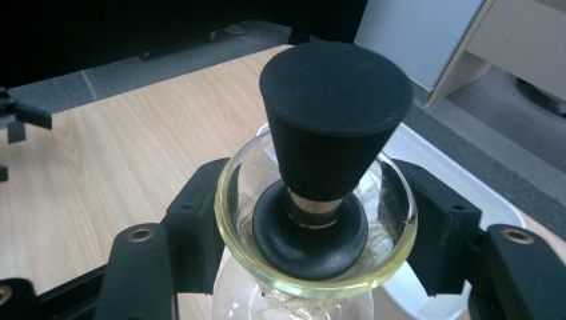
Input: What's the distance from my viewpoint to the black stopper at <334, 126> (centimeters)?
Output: about 3.8 cm
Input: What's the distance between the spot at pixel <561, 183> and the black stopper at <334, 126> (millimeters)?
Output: about 1747 mm
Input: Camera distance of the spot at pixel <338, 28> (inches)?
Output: about 70.0 in
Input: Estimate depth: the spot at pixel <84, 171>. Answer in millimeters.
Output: about 390 mm
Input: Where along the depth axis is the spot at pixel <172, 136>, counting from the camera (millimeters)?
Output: about 443 mm
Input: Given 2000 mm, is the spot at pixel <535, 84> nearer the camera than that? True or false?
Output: true
